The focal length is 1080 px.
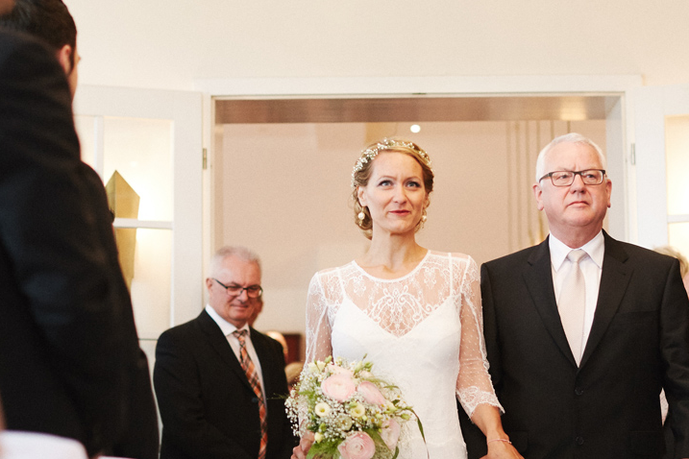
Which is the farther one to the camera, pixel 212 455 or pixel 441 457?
pixel 212 455

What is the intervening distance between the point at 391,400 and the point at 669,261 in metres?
0.96

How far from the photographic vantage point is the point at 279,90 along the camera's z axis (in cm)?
562

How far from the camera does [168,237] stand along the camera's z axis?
219 inches

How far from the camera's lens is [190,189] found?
18.3 feet

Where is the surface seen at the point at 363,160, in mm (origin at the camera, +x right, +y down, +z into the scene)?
(69, -240, 3812)

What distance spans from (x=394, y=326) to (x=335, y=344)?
0.21m

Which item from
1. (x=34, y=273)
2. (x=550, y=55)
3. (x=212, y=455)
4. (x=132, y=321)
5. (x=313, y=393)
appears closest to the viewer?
(x=34, y=273)

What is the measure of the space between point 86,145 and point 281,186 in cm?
596

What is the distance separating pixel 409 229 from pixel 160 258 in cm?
222

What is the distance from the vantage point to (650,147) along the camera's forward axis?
17.8ft

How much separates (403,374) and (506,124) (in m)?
8.15

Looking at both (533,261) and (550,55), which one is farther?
(550,55)

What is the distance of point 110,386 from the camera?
1.68 meters

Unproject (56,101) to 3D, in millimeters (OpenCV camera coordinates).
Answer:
(-412, -184, 1605)

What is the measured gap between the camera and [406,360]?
343cm

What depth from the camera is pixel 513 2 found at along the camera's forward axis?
18.4 feet

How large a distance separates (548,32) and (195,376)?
2594 millimetres

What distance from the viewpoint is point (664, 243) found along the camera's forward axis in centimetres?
533

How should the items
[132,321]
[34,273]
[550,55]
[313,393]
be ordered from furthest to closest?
[550,55] > [313,393] > [132,321] > [34,273]

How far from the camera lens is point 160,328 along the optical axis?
17.9 ft

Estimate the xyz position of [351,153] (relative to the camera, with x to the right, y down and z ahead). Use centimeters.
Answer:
(8, -81, 1165)

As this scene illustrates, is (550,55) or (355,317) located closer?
(355,317)
